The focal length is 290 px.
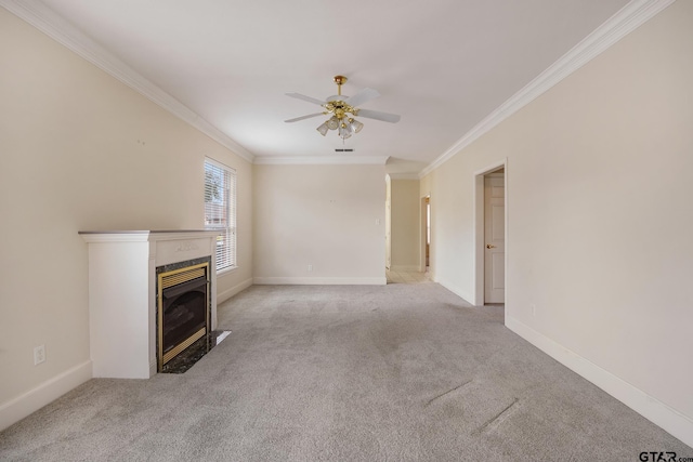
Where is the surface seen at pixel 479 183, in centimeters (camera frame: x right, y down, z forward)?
(202, -73, 436)

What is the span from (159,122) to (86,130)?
3.20 feet

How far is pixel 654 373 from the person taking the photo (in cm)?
179

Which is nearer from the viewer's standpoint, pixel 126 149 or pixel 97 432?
pixel 97 432

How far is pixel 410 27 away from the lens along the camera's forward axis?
204cm

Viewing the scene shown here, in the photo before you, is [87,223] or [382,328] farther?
[382,328]

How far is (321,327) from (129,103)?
304 centimetres

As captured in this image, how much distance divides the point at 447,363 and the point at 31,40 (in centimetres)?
388

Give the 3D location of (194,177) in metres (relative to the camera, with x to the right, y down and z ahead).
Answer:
(-2.04, -0.71, 3.85)

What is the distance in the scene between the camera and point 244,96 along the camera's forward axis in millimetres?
3152

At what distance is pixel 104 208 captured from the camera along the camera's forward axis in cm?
240

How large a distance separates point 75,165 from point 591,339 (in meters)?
4.18

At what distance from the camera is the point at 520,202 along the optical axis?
320 cm

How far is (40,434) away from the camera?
1.65 metres

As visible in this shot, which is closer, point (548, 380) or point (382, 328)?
point (548, 380)

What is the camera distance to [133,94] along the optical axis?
2736mm

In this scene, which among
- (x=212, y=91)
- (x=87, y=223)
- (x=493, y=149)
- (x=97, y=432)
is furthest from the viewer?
(x=493, y=149)

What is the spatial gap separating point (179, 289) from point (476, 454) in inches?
101

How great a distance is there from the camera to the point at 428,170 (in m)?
7.12

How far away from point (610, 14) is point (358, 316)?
366 centimetres

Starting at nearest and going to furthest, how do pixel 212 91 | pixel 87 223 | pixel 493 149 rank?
pixel 87 223, pixel 212 91, pixel 493 149

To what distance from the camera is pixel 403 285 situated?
19.9 feet

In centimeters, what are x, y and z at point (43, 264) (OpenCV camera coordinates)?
(-203, 23, 193)
